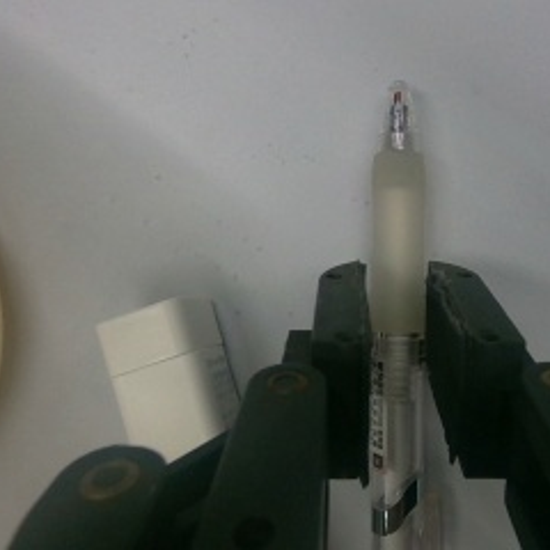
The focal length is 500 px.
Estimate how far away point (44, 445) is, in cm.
12.2
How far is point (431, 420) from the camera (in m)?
0.09
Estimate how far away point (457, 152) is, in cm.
10.9
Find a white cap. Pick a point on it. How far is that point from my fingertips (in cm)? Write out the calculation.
Where the fingertips would meet: at (389, 303), depth ≈ 11.2 cm
White cap: at (173, 379), depth ≈ 9.8 cm
Forward = object depth - fingertip depth = 9.8 - 11.2 = -1.4 cm
Right of the fingertips ≈ -4.4 cm
Down from the fingertips ≈ 1.4 cm
Straight-line distance = √(forward² + right² + down²) = √((-1.4)² + (-4.4)² + 1.4²) = 4.8 cm
